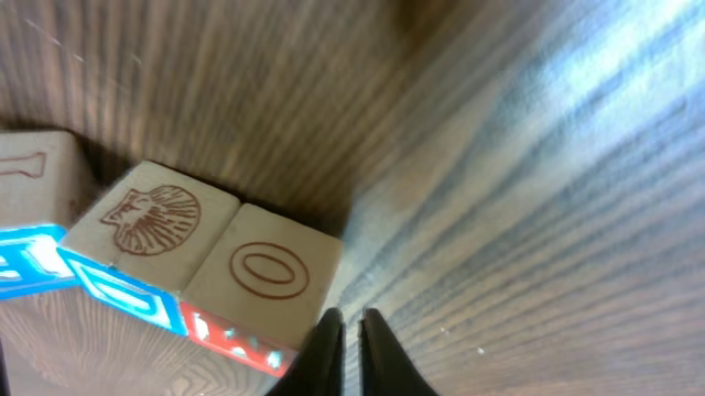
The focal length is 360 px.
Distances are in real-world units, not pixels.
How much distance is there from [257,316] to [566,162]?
0.238 feet

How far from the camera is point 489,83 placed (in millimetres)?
61

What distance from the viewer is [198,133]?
0.085 meters

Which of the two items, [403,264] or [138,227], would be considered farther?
[403,264]

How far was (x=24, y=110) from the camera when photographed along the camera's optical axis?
0.093 m

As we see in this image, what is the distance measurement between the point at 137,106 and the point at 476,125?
76 millimetres

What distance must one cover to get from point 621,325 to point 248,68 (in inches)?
4.88

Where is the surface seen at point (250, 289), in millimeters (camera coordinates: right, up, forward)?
(-23, -22, 83)

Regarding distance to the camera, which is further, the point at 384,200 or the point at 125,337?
the point at 125,337

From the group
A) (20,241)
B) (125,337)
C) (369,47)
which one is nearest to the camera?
(369,47)

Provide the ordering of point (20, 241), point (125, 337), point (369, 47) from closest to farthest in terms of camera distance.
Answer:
point (369, 47)
point (20, 241)
point (125, 337)

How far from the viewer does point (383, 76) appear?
2.54 inches

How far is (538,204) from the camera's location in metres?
0.078

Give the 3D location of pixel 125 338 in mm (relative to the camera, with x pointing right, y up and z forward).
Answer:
(-159, -101, 252)

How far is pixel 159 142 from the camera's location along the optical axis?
91 millimetres

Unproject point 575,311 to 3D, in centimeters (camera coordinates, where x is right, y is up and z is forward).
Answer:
(6.7, -3.5, 10.6)

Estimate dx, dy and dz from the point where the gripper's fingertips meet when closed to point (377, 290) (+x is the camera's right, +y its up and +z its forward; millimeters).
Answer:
(10, 2, 27)

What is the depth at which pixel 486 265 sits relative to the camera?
9.9 cm

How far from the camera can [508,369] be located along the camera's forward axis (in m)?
0.146

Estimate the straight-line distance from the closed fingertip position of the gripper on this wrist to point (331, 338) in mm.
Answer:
21

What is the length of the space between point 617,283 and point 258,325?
91 millimetres

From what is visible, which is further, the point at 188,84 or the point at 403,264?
the point at 403,264

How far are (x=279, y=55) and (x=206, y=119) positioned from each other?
26 millimetres

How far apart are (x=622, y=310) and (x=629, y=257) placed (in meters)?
0.026

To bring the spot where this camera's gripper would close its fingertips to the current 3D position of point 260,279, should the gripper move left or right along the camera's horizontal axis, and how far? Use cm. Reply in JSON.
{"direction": "left", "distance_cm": 2.1}

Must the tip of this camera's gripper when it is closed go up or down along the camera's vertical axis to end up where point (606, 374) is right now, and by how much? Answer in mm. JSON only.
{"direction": "down", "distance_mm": 31}

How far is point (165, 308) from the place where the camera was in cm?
8.4
